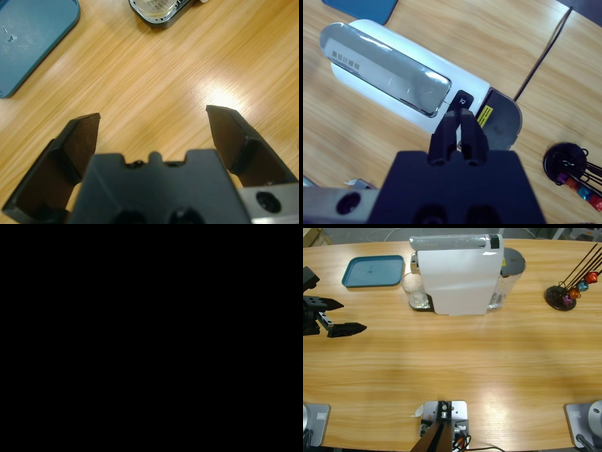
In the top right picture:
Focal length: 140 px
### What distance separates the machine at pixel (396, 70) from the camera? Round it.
Along the camera's viewing axis, the machine at pixel (396, 70) is 0.16 meters out.

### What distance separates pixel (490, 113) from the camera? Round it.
Along the camera's viewing axis, pixel (490, 113) is 0.21 meters out.

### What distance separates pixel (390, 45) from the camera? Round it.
Along the camera's viewing axis, pixel (390, 45) is 0.16 meters out.

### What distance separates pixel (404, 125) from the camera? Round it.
Along the camera's viewing axis, pixel (404, 125) is 0.39 meters out.

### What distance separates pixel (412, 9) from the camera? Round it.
Along the camera's viewing axis, pixel (412, 9) is 0.37 meters out.

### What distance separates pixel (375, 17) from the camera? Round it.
Along the camera's viewing axis, pixel (375, 17) is 0.37 meters out.

